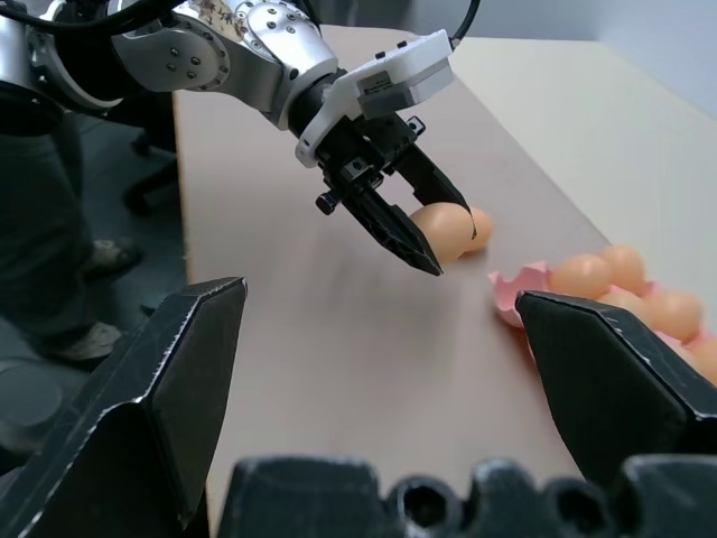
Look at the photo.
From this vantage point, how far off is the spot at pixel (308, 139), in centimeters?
26.5 cm
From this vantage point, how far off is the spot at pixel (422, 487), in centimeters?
5.4 cm
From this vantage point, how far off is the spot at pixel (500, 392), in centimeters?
29.2 cm
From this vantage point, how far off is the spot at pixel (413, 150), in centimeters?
30.0 cm
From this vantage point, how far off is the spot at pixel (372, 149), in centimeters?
26.6 cm
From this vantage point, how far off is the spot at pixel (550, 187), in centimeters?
47.1 cm
